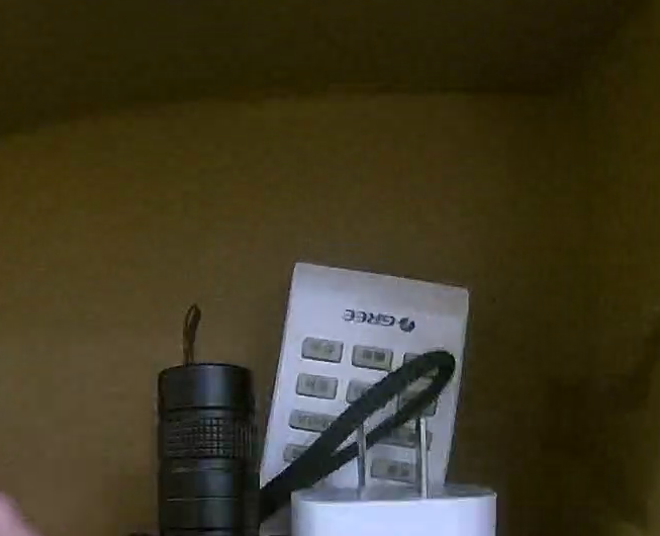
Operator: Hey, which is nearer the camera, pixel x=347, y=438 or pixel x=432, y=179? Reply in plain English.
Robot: Between pixel x=347, y=438 and pixel x=432, y=179, the one more in the foreground is pixel x=347, y=438.
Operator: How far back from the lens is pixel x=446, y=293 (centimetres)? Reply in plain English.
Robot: The camera's distance to pixel x=446, y=293 comes out to 13.4 centimeters.
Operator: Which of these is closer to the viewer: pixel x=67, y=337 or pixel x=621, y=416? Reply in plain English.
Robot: When pixel x=67, y=337 and pixel x=621, y=416 are compared by distance to the camera, the closer is pixel x=621, y=416.
